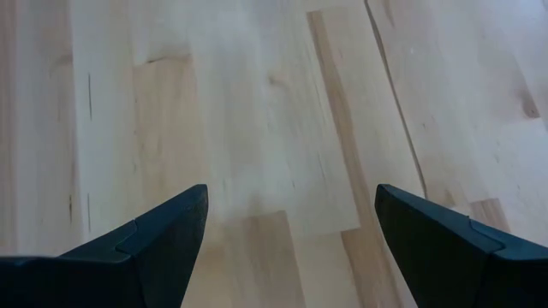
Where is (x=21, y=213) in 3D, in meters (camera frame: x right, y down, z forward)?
(-0.167, 0.040, 0.185)

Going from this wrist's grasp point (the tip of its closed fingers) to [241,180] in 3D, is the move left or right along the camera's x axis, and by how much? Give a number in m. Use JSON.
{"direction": "left", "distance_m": 0.031}

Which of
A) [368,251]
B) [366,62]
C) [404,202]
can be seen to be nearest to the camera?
[404,202]

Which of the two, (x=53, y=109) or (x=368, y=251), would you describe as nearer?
(x=368, y=251)

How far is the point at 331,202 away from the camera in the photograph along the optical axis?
0.18 m

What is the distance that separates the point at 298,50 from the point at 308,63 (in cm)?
1.3

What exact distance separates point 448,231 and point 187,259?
0.07 m

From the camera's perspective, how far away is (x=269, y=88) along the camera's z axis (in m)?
0.19

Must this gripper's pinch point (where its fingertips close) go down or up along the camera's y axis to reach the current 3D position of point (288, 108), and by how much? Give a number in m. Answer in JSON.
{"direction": "up", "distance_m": 0.050}

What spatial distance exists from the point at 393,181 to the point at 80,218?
20.5cm

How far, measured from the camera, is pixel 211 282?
0.17 m

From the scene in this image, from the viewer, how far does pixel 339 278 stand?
0.17 metres

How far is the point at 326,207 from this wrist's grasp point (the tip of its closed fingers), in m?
0.07

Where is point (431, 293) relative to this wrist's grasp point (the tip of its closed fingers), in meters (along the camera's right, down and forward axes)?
(0.034, 0.020, -0.032)

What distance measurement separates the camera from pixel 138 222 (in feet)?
0.24

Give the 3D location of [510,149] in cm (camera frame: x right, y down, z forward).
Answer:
(15.4, -0.3, 17.7)

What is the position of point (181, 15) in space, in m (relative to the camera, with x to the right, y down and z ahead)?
(-0.068, -0.105, 0.209)

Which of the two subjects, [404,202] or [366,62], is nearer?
[404,202]

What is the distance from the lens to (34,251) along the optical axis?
0.589 feet

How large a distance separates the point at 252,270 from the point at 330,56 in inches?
5.99

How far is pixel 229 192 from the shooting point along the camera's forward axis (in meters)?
0.18

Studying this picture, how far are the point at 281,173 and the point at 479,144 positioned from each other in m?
0.13

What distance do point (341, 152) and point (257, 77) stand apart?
0.08m

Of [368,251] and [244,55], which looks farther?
[244,55]

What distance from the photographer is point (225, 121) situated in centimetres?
19.0

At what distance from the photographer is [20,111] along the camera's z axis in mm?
199

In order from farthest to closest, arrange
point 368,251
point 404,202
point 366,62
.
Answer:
point 366,62, point 368,251, point 404,202
